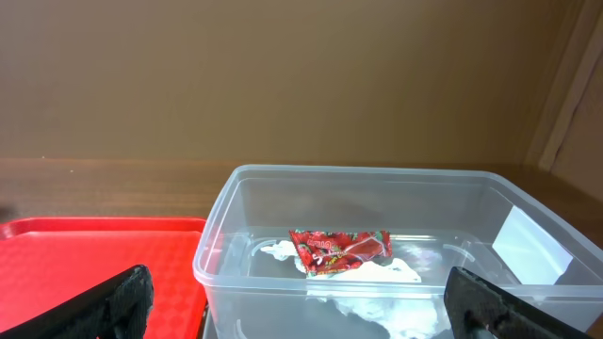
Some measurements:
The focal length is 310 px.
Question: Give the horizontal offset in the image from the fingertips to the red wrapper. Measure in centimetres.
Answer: right: 3.6

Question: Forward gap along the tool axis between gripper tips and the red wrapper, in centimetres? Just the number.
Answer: 18.6

